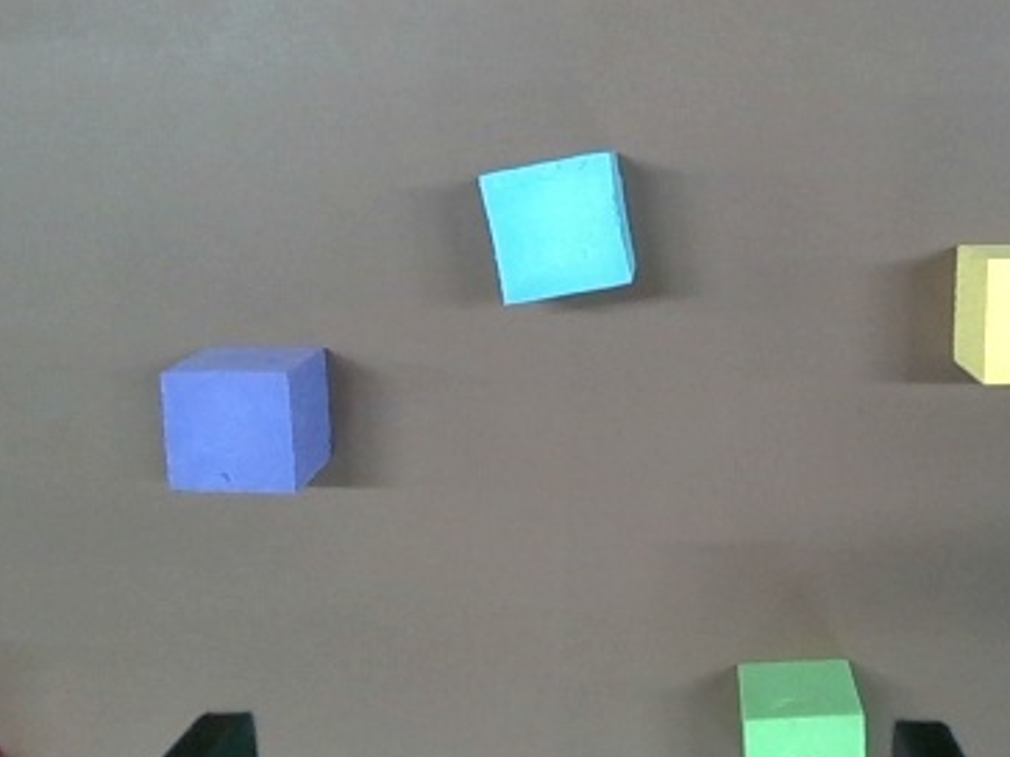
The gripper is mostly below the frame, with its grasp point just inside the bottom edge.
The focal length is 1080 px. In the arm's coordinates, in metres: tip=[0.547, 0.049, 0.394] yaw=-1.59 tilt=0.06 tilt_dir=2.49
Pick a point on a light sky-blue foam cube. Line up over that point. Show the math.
Light sky-blue foam cube: pixel (557, 221)
Where the gripper would land: (654, 339)
Offset right in the picture ≈ -0.042 m
Offset up in the picture ≈ 0.064 m
Picture right, in the arm's axes = (cos(yaw), sin(yaw)) = (cos(-1.59), sin(-1.59)) = (-0.019, -1.000)
Picture up, in the arm's axes = (-sin(yaw), cos(yaw)) = (1.000, -0.019)
Move = offset right × picture right + offset up × picture up = -0.042 × (-0.019, -1.000) + 0.064 × (1.000, -0.019) = (0.065, 0.041) m
Goal = tip + move = (0.547, 0.049) + (0.065, 0.041) = (0.612, 0.090) m
Distance to move = √(0.065² + 0.041²) = 0.077 m
Lined up before the move (within 0.02 m)? 0.077 ≥ 0.02, so no
